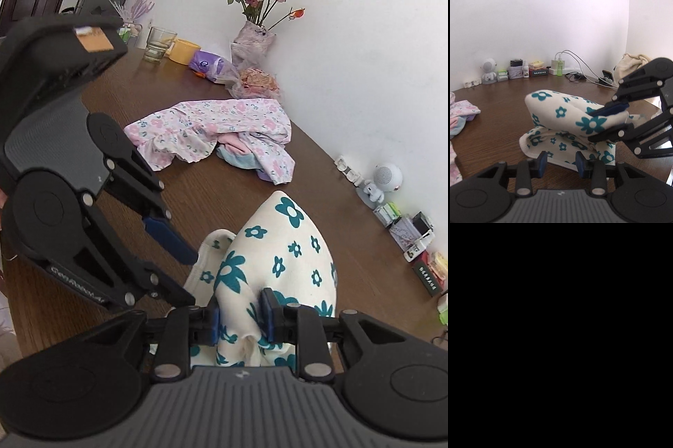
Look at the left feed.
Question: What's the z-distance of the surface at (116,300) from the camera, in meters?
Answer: ~0.119 m

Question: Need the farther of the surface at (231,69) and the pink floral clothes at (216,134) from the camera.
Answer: the surface at (231,69)

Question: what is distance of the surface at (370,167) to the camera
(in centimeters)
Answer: ~64.3 cm

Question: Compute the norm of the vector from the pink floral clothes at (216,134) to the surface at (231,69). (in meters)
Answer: ~0.389 m

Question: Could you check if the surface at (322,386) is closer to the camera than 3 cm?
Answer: no

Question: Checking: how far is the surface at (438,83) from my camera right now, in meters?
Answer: ~0.430 m

